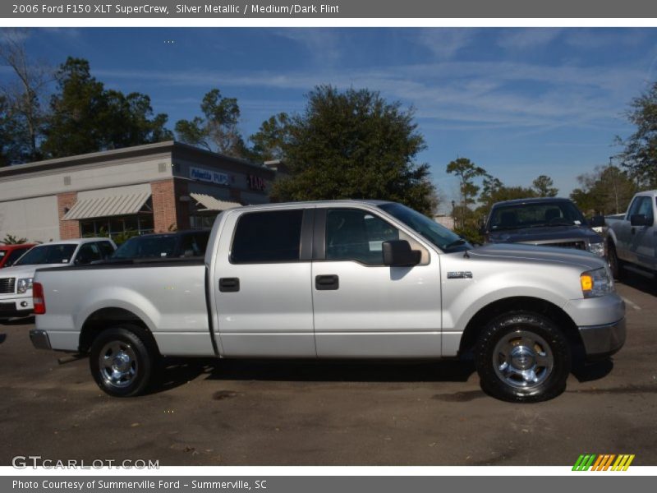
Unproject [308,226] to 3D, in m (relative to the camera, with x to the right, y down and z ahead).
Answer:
(-0.20, -0.20, 5.59)

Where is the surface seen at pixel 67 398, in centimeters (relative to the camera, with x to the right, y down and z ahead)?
(-292, 170, 641)

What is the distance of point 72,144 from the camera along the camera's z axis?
4000 cm

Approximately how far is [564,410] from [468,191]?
32355 mm

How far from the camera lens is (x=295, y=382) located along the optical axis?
20.8ft

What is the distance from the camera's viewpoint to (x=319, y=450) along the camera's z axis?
4.44m

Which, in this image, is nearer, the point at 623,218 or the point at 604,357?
the point at 604,357

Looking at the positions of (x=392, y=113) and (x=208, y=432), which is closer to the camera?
(x=208, y=432)

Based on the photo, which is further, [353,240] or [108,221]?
[108,221]

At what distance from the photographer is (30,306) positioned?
11789mm

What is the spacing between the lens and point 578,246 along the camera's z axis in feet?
28.5

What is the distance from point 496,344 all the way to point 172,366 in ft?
14.2

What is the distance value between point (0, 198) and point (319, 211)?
29803 mm

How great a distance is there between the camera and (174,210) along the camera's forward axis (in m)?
25.9

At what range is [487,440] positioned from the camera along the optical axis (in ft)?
14.5

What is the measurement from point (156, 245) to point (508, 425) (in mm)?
8165

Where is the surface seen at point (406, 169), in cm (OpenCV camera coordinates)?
(263, -257, 1920)

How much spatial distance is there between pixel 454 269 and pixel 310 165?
14.4m

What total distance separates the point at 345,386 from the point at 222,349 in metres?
1.36

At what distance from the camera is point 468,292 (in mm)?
5074

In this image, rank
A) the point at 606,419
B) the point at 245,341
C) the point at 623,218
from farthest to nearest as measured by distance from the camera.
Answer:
the point at 623,218 → the point at 245,341 → the point at 606,419

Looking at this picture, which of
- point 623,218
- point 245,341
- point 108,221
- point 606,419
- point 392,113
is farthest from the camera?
point 108,221

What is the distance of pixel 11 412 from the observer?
6.00 metres
